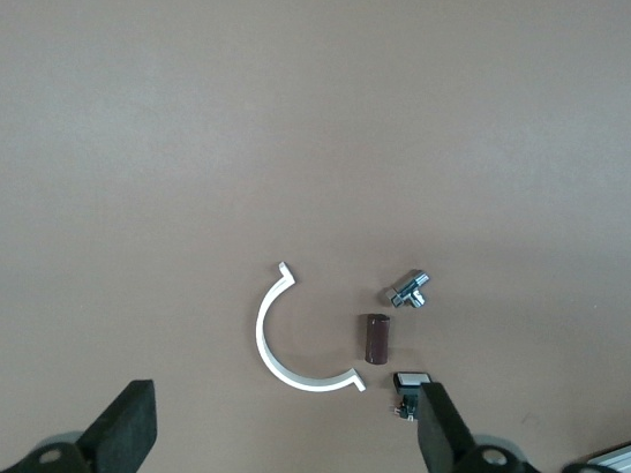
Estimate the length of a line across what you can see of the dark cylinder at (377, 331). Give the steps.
Physical span ≈ 6.5 cm
Edges: (376, 364), (378, 314)
Span in pixels = √((378 - 376)² + (364 - 314)²) = 50 px
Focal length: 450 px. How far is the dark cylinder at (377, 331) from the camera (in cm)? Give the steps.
Distance = focal length · physical span / span in pixels = 450 · 6.5 / 50 = 58.5 cm
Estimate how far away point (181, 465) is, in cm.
61.2
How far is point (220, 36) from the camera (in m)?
0.542
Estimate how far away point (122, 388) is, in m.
0.593
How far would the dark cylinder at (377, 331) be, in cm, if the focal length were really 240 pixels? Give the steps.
Distance = focal length · physical span / span in pixels = 240 · 6.5 / 50 = 31.2 cm
